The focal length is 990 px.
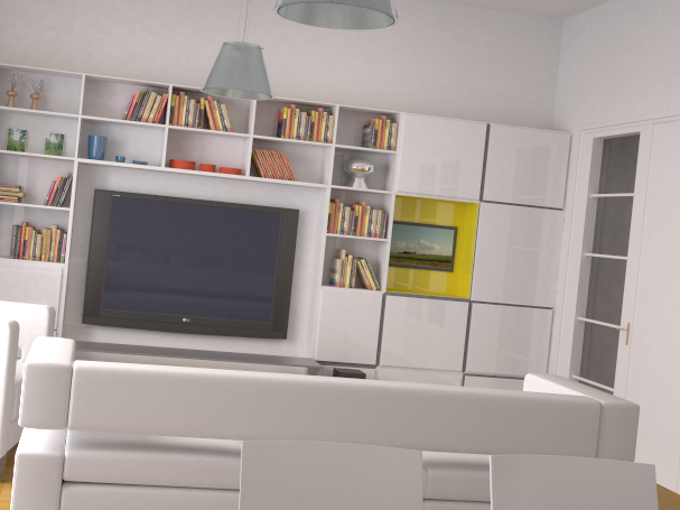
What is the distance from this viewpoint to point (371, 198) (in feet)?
27.4

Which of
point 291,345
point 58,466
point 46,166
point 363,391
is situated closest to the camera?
point 58,466

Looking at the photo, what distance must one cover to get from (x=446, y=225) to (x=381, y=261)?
695 millimetres

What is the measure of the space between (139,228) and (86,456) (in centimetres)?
413

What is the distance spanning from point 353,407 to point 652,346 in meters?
3.59

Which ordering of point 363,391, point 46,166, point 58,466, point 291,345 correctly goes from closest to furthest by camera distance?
1. point 58,466
2. point 363,391
3. point 46,166
4. point 291,345

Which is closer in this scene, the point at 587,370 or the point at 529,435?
the point at 529,435

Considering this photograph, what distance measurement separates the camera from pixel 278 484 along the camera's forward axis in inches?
98.2

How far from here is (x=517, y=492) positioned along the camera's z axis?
8.70 ft

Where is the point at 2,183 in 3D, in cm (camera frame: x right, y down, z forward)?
(-264, -56, 761)

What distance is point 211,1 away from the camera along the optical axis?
26.3 ft

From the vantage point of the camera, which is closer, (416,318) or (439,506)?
(439,506)

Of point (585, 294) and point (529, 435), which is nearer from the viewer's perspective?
point (529, 435)

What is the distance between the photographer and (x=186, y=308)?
26.0 feet

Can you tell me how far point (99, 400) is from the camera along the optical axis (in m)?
3.85

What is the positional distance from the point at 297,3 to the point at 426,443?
1.86 m

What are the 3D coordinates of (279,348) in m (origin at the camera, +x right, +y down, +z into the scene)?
(-0.50, 0.77, 8.21)

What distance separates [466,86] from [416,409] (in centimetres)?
496

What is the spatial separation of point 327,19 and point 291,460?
6.38ft

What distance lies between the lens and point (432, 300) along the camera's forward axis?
26.9 feet

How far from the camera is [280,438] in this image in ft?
13.2

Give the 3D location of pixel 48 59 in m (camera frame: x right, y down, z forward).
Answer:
(-2.32, -1.55, 7.74)

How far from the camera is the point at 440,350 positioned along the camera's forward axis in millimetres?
8242
